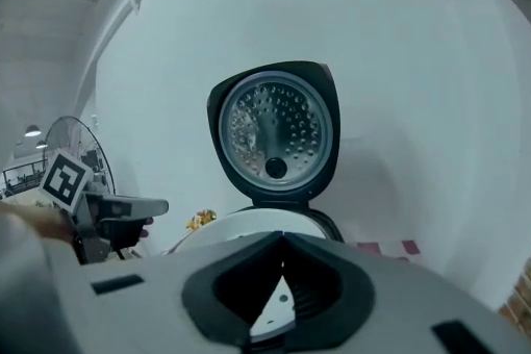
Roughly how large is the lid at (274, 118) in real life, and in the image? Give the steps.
Physical size ~ 26.4 cm
Edge pixels: (266, 67), (288, 202)
Size in pixels = sqrt((288 - 266)**2 + (202 - 67)**2) = 137 px
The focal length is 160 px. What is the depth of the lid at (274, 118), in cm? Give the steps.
Distance from the camera = focal length * physical size / size in pixels = 160 * 26.4 / 137 = 30.8 cm
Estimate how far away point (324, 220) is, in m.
0.28
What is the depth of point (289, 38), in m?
0.36
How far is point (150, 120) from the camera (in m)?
0.59
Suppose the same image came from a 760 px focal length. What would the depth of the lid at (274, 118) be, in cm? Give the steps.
Distance from the camera = focal length * physical size / size in pixels = 760 * 26.4 / 137 = 146.5 cm
